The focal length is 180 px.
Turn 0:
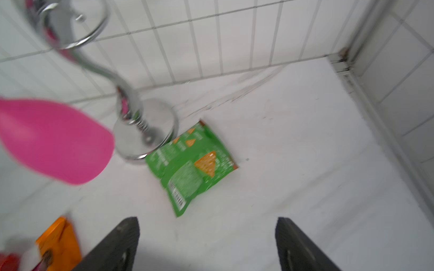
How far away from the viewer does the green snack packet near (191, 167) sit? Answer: 12.1 inches
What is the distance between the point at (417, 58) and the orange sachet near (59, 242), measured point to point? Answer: 27.1 inches
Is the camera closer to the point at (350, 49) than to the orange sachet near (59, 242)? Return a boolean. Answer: false
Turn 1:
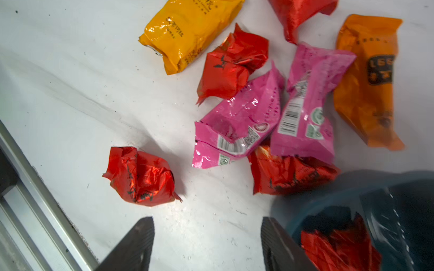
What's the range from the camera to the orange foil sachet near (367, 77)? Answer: 7.0 inches
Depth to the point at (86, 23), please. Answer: 8.1 inches
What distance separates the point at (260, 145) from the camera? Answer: 7.5 inches
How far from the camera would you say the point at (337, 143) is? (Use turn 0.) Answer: 13.8 inches
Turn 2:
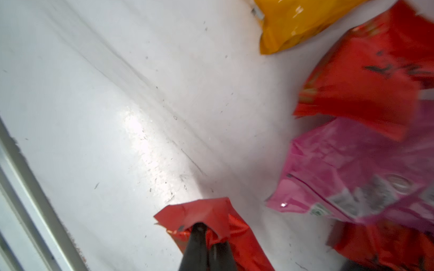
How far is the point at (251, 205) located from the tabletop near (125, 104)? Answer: 4.9 inches
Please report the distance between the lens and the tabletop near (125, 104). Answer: 5.1 inches
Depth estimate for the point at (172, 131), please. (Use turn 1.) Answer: 8.2 inches
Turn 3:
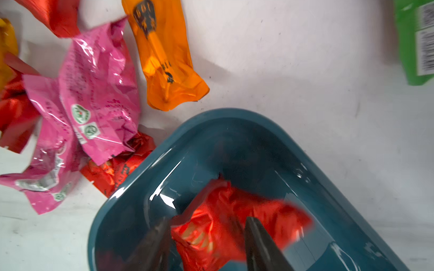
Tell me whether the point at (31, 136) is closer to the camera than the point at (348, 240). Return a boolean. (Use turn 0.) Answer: true
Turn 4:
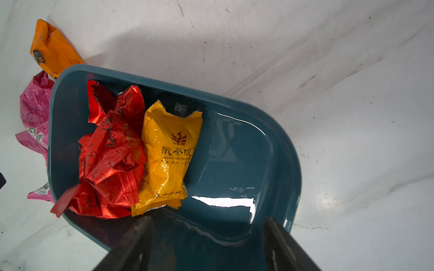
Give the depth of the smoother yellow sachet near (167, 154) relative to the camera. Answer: 6.1 inches
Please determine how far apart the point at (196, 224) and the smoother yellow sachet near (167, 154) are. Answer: 4.1 inches
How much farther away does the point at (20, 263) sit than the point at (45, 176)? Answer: 2.8 inches
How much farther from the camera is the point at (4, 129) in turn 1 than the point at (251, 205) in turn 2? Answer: 2.4 inches
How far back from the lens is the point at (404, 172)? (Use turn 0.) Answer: 12.6 inches
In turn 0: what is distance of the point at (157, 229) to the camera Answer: 12.1 inches
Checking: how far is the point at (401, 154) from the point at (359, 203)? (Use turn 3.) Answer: 2.1 inches
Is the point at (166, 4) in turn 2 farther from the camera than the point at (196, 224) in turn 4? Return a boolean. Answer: false
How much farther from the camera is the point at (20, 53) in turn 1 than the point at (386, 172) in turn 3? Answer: 1.4 inches
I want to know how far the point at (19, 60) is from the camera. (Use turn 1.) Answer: 8.1 inches
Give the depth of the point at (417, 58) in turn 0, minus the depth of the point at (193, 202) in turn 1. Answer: 4.4 inches
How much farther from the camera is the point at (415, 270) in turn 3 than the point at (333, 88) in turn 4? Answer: 1.1 inches
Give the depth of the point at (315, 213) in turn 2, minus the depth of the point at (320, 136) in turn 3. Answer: -1.6 inches
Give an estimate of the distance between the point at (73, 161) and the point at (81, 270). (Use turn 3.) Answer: 4.9 inches
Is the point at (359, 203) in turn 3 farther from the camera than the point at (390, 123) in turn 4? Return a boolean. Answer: true
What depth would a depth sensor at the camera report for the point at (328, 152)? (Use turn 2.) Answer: 5.0 inches
